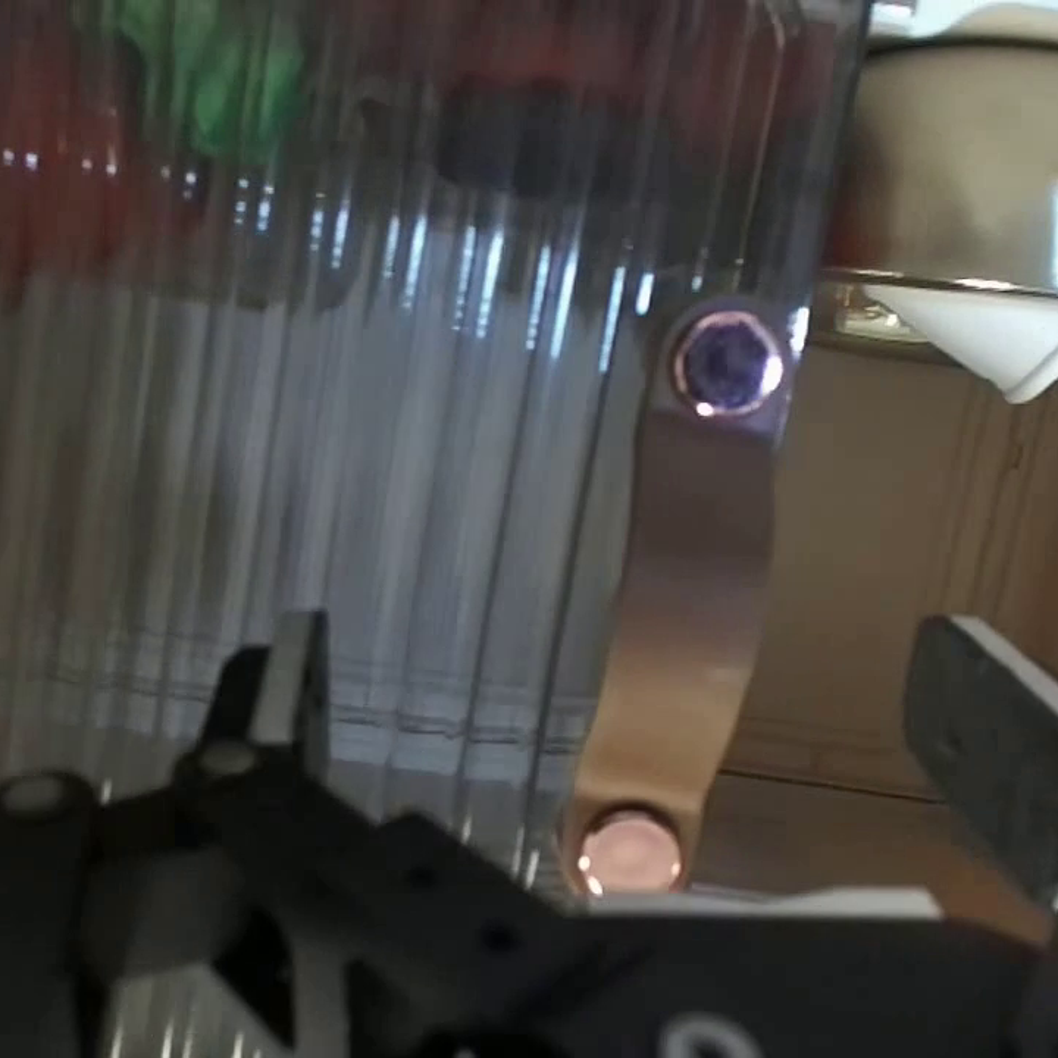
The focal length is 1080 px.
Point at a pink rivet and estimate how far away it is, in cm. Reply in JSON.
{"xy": [629, 853], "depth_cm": 16.5}
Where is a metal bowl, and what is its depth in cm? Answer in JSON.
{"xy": [1041, 177], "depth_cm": 26.9}
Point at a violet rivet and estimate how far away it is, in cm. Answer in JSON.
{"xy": [729, 362], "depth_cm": 15.4}
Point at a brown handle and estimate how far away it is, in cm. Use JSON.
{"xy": [689, 588], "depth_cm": 15.8}
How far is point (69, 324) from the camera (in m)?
0.16
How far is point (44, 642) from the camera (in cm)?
17.1
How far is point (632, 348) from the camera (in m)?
0.16
